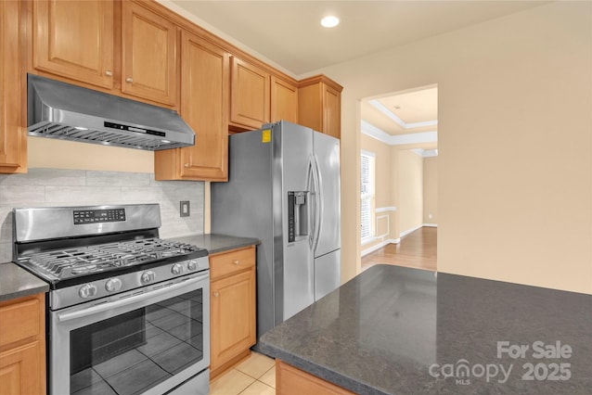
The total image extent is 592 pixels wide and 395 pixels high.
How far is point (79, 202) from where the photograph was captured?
73.5 inches

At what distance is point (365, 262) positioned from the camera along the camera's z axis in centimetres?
552

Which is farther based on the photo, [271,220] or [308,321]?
[271,220]

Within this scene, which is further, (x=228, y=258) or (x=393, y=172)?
(x=393, y=172)

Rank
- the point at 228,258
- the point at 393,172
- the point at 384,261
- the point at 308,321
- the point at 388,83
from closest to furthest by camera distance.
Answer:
the point at 308,321 < the point at 228,258 < the point at 388,83 < the point at 384,261 < the point at 393,172

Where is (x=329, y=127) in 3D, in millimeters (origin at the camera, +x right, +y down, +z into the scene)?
(371, -768, 3310)

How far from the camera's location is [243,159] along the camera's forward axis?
247cm

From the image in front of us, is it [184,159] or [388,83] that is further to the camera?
[388,83]

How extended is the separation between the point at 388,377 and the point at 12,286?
4.70ft

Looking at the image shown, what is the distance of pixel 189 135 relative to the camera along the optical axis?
2018 mm

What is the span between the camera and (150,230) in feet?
7.28

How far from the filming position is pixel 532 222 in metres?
2.49

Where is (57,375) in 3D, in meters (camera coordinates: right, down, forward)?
(-1.00, 0.75, 1.27)

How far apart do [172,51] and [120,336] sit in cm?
180

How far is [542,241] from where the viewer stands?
2.45m

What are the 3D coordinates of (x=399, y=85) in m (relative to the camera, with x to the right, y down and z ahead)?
(1.07, -1.16, 3.14)

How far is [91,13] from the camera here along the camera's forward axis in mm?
1680

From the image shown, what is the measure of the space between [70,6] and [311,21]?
5.77 feet

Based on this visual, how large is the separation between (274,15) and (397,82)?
142cm

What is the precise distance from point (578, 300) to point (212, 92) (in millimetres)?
2391

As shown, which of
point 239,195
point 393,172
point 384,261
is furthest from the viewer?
point 393,172

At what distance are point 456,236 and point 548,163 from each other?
92cm

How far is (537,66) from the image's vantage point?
2.47m
